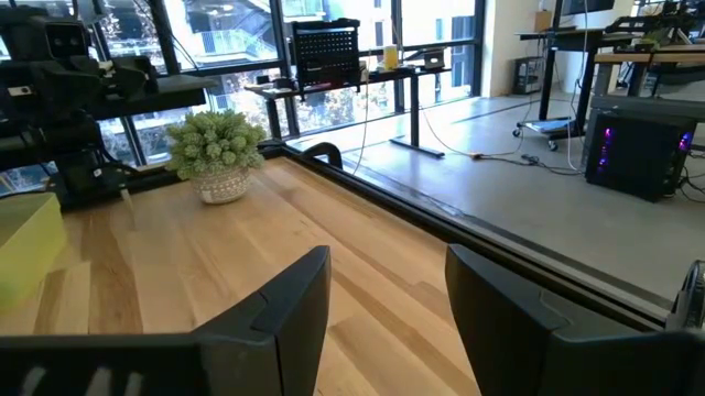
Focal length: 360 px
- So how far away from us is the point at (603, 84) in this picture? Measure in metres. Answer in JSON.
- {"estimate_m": 2.783}
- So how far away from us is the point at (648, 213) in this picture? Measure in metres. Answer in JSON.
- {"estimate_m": 2.089}
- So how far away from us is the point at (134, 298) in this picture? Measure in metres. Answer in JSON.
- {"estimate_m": 0.351}
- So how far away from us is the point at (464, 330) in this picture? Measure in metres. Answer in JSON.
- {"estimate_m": 0.091}
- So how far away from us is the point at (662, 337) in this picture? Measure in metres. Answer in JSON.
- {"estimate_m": 0.039}
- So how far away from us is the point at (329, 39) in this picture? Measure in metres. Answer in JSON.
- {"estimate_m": 2.317}
